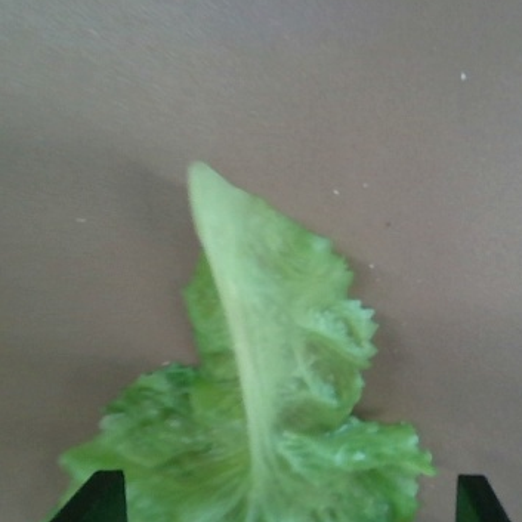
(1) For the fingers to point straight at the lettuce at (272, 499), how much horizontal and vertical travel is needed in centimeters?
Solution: Left: 0.7 cm; down: 0.6 cm.
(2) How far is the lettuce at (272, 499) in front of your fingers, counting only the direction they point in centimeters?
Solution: About 0.5 cm.
